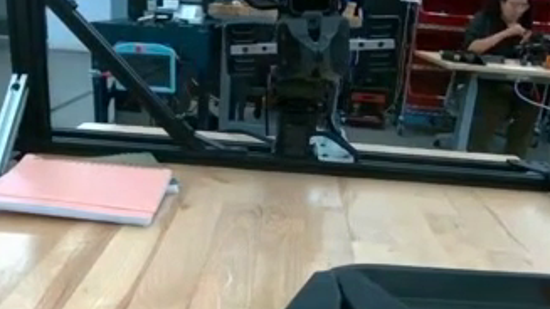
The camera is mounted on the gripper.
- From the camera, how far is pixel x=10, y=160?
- It's roughly 70.2 cm from the lens.
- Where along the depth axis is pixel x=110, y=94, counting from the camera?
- 280.9 cm.
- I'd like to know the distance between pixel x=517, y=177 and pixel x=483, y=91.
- My estimate is 260.0 cm.
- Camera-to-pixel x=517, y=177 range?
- About 75.9 cm from the camera.
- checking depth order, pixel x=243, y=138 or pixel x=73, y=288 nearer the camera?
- pixel x=73, y=288
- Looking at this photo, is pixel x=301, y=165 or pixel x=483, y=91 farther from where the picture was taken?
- Pixel x=483, y=91 is more distant.
